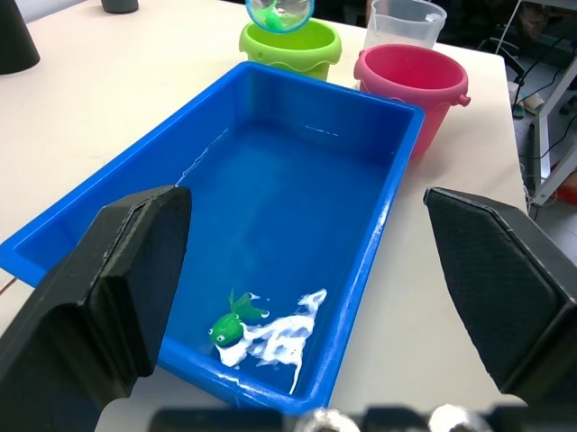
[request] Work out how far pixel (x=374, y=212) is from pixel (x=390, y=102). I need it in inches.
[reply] 6.1 in
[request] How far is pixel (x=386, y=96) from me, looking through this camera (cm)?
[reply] 31.4 cm
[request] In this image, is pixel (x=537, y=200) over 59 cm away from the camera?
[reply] yes
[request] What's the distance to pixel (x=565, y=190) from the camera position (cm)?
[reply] 123.7 cm
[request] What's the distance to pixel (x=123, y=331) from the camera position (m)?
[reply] 0.062 m
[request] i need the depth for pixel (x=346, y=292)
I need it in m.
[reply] 0.147 m
